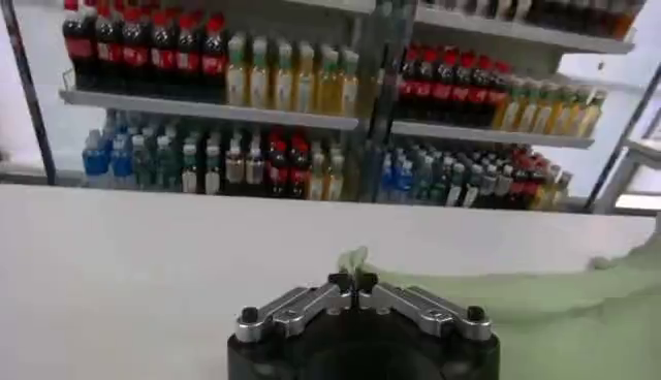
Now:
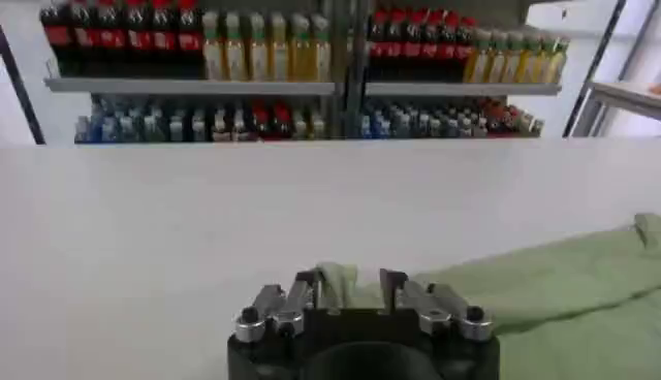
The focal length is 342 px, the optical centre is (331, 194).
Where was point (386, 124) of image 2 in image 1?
[408, 164]
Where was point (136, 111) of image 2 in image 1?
[150, 129]
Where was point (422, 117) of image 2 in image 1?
[446, 159]
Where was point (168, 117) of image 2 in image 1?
[183, 138]
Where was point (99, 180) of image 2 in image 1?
[90, 240]
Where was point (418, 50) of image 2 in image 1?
[449, 92]
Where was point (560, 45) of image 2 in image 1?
[595, 99]
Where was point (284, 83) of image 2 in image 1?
[306, 114]
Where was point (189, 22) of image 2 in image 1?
[215, 44]
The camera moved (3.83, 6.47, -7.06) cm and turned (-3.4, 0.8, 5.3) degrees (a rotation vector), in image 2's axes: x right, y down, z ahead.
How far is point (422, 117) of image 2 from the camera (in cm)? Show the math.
In image 1: (446, 159)
Lens distortion: small
With the camera's turn undone = (446, 159) rotated by (3.4, -0.8, -5.3) degrees = (437, 128)
Disparity in x = 437 − 422 = 15 px
Pixels from centre = 437 − 331 = 106 px
Depth = (focal length × move right − pixels from centre × move ahead) / disparity = (342 × 3.83 − 106 × (-7.06)) / 15 = (1309.86 − (-748.36)) / 15 = 2058.22 / 15 = 137.2 cm
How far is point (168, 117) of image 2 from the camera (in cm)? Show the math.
In image 1: (183, 138)
Lens distortion: small
With the camera's turn undone = (183, 138) rotated by (3.4, -0.8, -5.3) degrees = (170, 131)
Disparity in y = 131 − 117 = 14 px
Pixels from centre = 131 − 194 = -63 px
Depth = (focal length × move down − pixels from centre × move ahead) / disparity = (342 × 6.47 − (-63) × (-7.06)) / 14 = (2212.74 − 444.78) / 14 = 1767.96 / 14 = 126.3 cm
